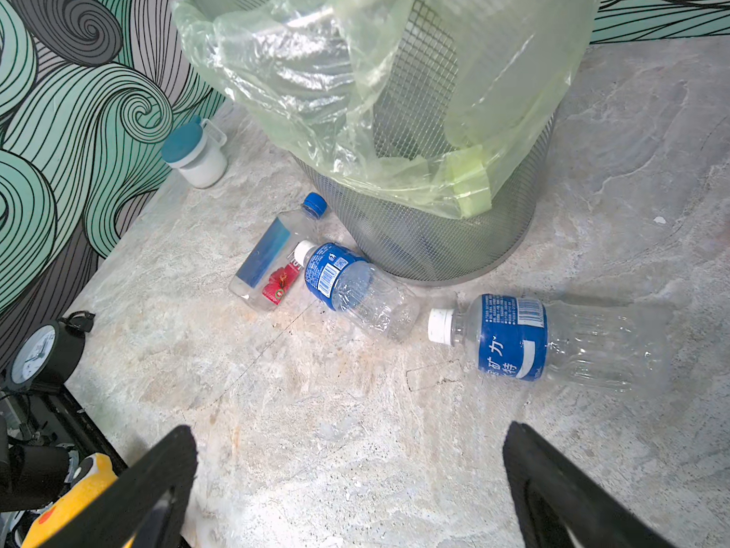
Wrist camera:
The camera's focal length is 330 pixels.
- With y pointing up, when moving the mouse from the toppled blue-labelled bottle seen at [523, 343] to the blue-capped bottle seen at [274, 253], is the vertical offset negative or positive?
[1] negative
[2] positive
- 2
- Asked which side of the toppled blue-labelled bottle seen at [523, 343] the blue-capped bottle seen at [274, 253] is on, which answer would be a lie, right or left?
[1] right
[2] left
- 1
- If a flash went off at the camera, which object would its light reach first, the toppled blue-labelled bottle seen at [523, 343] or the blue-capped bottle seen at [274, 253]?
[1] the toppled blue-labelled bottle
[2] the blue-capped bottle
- 1
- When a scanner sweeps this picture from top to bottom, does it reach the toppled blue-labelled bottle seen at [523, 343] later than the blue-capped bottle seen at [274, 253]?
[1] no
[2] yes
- 2
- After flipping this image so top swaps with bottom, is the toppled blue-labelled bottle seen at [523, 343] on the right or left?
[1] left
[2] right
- 2
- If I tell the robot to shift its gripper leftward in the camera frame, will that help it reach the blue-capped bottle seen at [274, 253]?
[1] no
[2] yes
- 2
